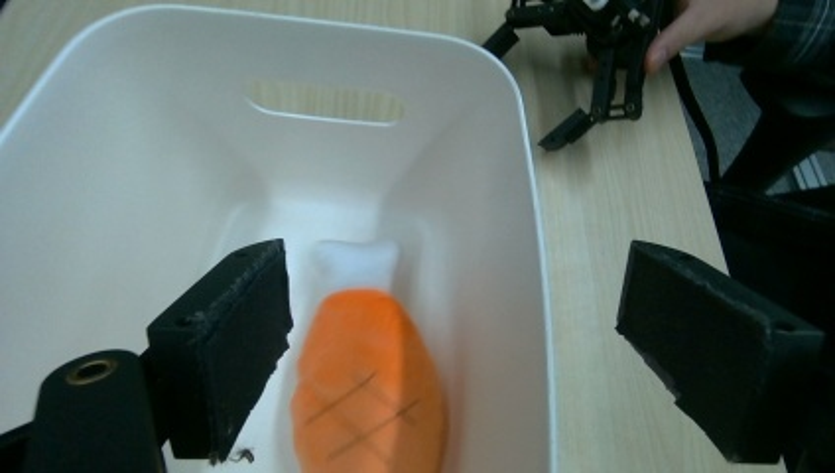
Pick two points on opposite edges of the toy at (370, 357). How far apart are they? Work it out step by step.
True size ≈ 7.0 cm
Edges: (298, 357), (430, 357)
Size in the image = 430 − 298 = 132 px
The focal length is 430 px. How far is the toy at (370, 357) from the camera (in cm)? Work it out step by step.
Distance from the camera = focal length × true size / size in the image = 430 × 7.0 / 132 = 22.8 cm
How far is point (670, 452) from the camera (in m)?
0.261
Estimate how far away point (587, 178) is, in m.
0.340
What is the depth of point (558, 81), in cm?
37.8
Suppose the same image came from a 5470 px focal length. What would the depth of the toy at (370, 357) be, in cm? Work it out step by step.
Distance from the camera = focal length × true size / size in the image = 5470 × 7.0 / 132 = 290.1 cm
